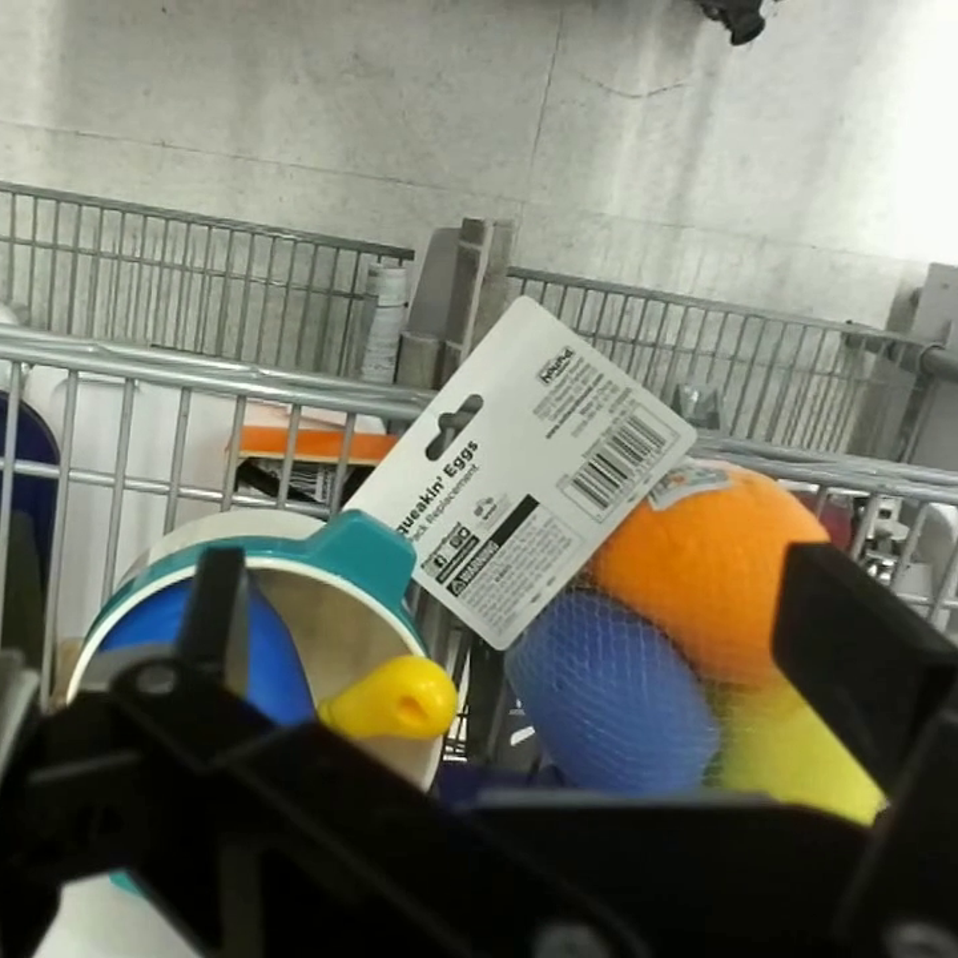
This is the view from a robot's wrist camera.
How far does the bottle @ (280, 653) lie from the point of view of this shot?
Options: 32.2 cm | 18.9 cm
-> 32.2 cm
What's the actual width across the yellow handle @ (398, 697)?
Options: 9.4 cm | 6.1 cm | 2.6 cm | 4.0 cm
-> 2.6 cm
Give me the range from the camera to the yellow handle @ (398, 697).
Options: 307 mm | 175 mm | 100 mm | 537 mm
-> 307 mm
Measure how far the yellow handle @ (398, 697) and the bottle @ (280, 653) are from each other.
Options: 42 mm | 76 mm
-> 42 mm
